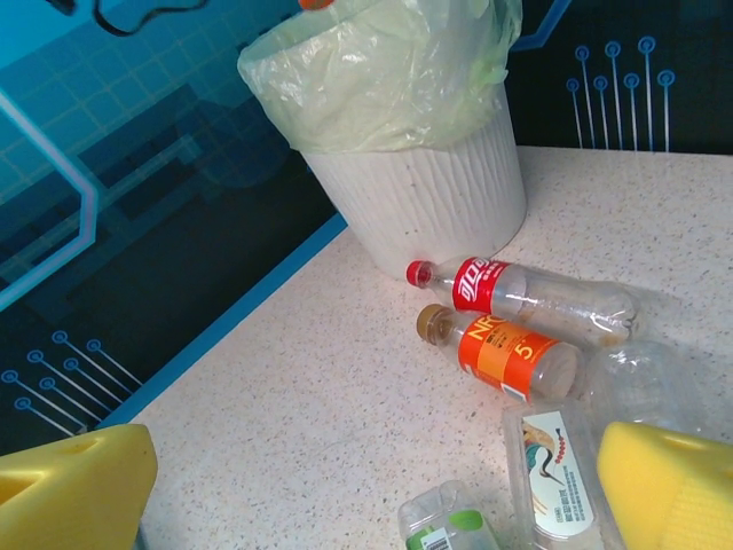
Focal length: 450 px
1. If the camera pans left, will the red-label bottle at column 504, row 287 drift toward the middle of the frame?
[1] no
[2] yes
1
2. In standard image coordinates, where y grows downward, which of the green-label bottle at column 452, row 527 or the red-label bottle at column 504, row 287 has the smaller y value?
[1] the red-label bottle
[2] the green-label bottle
1
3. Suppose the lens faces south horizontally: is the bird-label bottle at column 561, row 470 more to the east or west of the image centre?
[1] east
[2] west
2
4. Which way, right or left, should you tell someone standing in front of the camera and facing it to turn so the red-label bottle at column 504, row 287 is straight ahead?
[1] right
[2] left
2
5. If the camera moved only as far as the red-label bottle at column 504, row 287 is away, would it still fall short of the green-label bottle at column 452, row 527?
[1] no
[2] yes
1
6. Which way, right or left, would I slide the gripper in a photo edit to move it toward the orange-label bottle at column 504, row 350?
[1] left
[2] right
2
